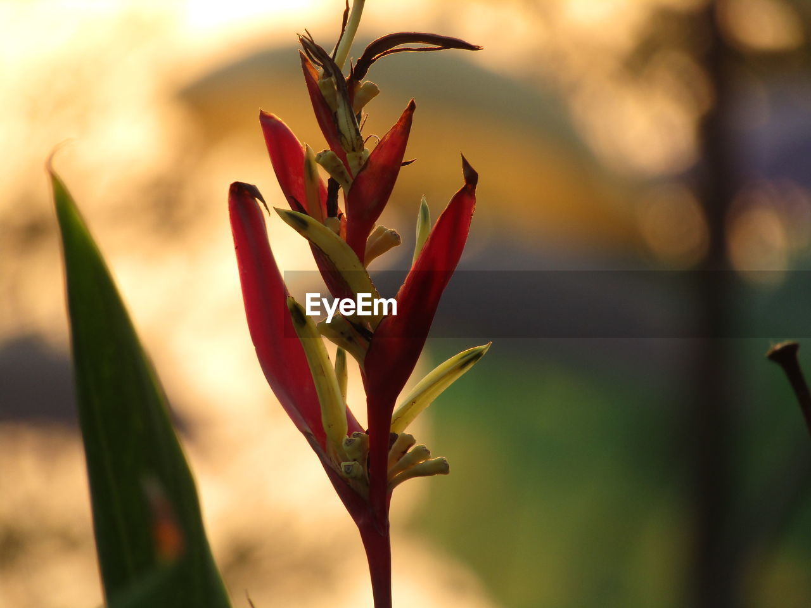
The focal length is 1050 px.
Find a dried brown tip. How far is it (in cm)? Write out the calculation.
Pixel: (406, 38)
Endpoints: (358, 59), (479, 46)
Apparent size = sqrt((479 - 358)**2 + (59 - 46)**2) = 122 px
Physical size ~ 3.5 cm
Depth = focal length * physical size / apparent size = 1050 * 3.5 / 122 = 30.1 cm
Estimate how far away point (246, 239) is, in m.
0.31
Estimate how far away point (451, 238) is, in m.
0.28
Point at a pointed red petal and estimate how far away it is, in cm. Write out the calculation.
Pixel: (410, 327)
Endpoints: (374, 509), (466, 161)
Apparent size = sqrt((466 - 374)**2 + (509 - 161)**2) = 360 px
Physical size ~ 9.8 cm
Depth = focal length * physical size / apparent size = 1050 * 9.8 / 360 = 28.6 cm
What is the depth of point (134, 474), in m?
0.31
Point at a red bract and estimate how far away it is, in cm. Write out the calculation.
Pixel: (376, 182)
Endpoints: (350, 246), (411, 100)
Apparent size = sqrt((411 - 350)**2 + (246 - 100)**2) = 158 px
Physical size ~ 4.4 cm
Depth = focal length * physical size / apparent size = 1050 * 4.4 / 158 = 29.2 cm
